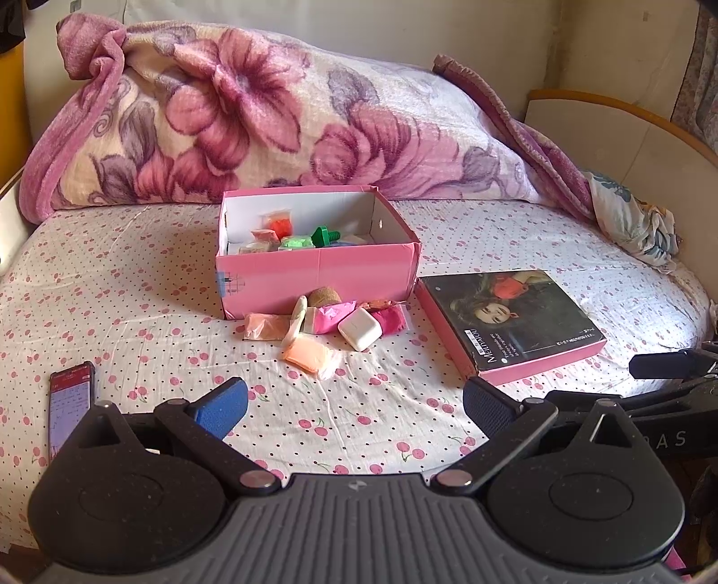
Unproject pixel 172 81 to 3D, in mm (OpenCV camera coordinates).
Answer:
(-420, -497, 563)

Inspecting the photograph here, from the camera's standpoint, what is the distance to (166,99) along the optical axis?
0.57 metres

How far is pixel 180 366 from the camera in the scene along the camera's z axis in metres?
0.37

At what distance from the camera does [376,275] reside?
46.6 centimetres

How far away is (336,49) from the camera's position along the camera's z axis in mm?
1073

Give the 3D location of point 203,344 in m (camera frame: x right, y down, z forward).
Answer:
(-0.198, 0.059, 0.404)

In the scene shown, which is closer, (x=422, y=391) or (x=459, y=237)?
(x=422, y=391)

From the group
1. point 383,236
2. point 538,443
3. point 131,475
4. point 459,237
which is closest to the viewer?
point 131,475

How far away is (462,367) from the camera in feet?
1.32

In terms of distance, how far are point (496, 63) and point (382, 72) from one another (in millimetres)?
957

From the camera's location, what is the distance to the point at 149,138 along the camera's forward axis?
590 mm

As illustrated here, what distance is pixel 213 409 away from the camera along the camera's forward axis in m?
0.11

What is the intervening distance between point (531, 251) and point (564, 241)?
16.8 cm

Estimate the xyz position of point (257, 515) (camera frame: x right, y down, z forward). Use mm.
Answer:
(-17, 38, 49)

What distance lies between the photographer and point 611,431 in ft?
0.24

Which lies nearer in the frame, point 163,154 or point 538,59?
point 163,154

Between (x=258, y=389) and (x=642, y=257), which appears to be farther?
(x=642, y=257)

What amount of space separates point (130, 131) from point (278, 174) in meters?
0.39

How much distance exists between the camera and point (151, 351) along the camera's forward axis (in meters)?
0.38

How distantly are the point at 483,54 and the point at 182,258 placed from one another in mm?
1558

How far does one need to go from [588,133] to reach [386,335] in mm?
1376

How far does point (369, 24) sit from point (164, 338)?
1.36m

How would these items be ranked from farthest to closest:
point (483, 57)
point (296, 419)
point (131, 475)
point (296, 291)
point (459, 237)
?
point (483, 57) → point (459, 237) → point (296, 291) → point (296, 419) → point (131, 475)
